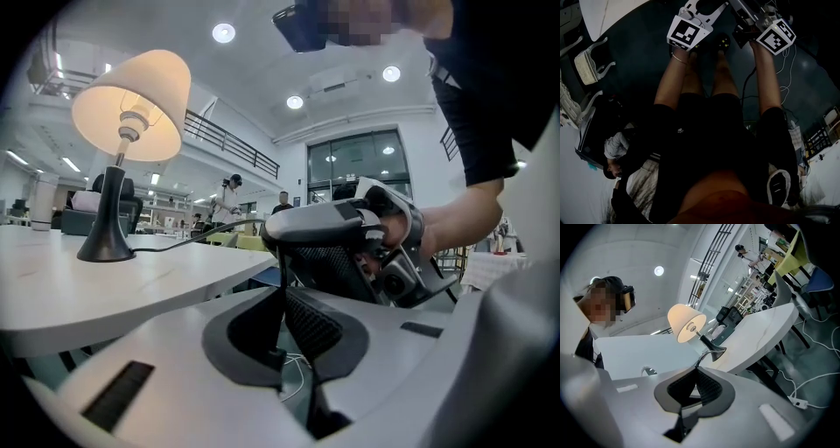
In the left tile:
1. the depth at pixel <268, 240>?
10.0 centimetres
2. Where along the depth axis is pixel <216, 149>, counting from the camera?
293.8 centimetres
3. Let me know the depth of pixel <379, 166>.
351.2 centimetres
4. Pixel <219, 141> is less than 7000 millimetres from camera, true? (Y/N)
Y
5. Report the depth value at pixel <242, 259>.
22.3 centimetres
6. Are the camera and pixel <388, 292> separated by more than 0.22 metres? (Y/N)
N
